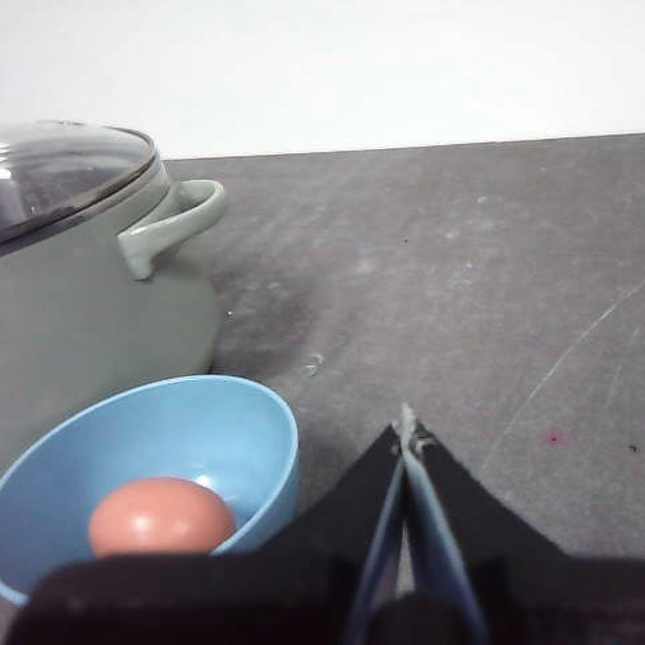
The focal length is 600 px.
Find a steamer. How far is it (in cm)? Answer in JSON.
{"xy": [75, 297], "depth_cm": 26.8}
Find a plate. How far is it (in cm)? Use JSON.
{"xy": [237, 430], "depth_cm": 28.7}
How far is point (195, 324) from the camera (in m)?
0.334
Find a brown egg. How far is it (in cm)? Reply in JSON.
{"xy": [163, 519], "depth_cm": 24.3}
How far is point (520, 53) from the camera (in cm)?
70.7
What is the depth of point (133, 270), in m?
0.291
